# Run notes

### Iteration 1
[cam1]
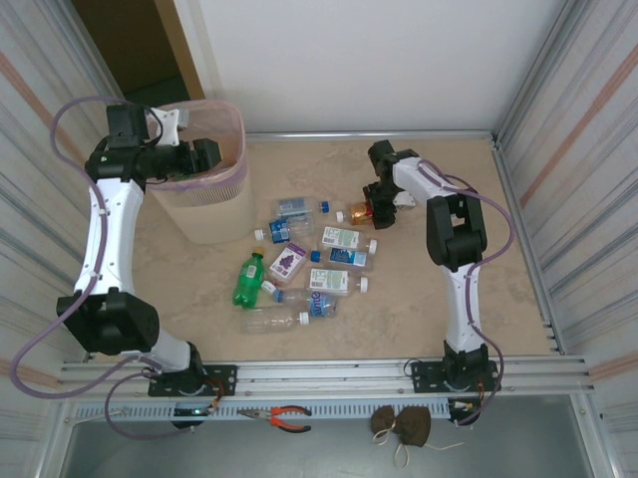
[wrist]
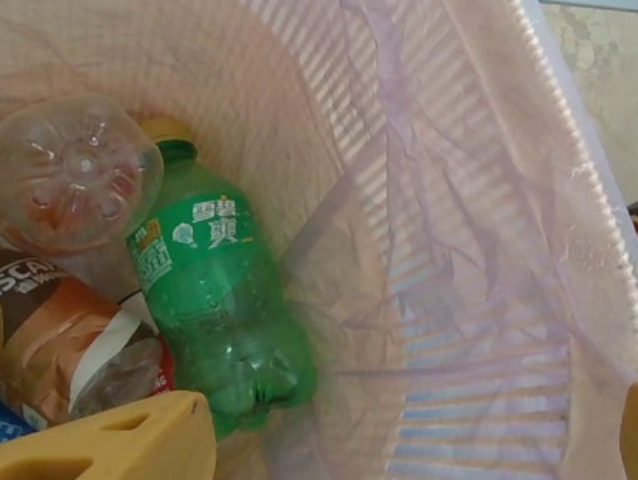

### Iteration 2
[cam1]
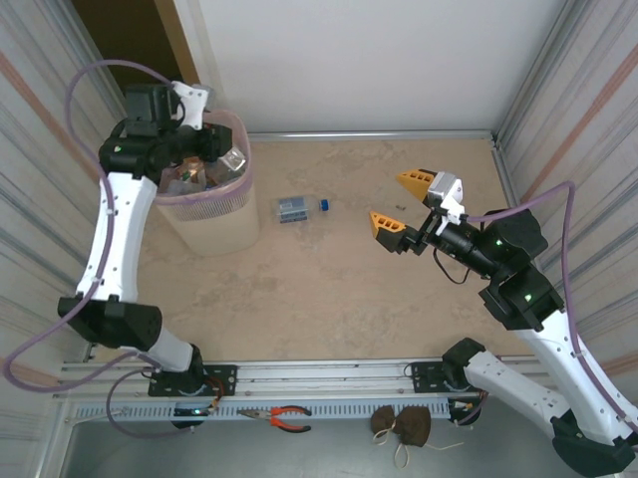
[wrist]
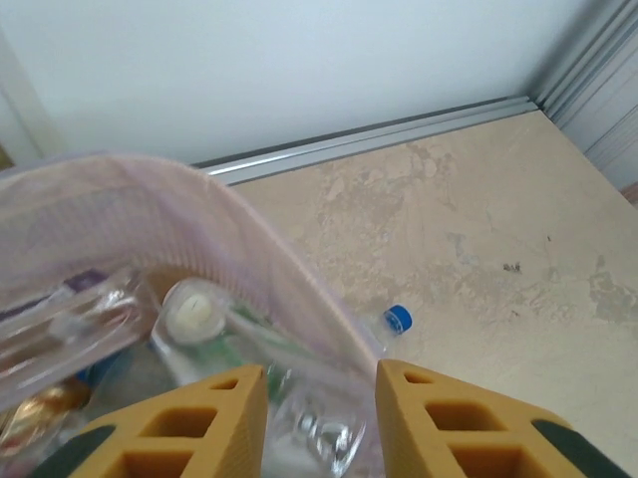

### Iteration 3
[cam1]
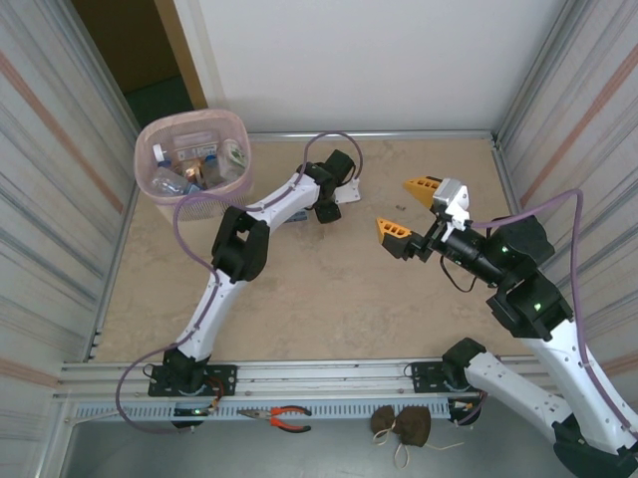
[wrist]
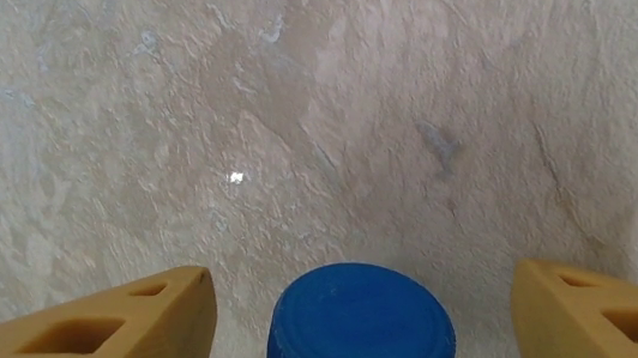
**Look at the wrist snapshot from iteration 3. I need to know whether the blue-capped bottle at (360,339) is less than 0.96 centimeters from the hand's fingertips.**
Nope.

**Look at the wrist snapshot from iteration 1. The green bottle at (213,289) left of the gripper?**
Yep.

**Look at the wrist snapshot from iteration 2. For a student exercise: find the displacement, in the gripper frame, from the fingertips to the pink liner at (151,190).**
Left by 9.3 centimeters, up by 0.0 centimeters, forward by 13.4 centimeters.

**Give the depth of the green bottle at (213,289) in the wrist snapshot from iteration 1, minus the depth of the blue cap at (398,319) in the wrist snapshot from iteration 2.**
-20.1 centimeters.

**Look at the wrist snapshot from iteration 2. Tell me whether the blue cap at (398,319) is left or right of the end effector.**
Right.

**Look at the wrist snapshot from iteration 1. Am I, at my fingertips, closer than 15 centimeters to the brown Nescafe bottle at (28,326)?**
Nope.

